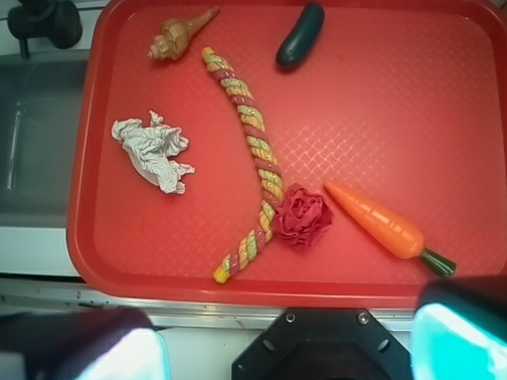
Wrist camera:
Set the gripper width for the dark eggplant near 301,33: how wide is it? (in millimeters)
23 mm, roughly.
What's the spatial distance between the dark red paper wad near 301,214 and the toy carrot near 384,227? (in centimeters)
I'd say 7 cm.
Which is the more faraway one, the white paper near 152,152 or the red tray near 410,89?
That's the red tray.
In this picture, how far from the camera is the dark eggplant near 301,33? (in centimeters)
28 cm from the camera.
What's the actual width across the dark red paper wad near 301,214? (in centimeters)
It measures about 4 cm.
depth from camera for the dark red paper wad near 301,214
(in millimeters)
Around 242 mm.
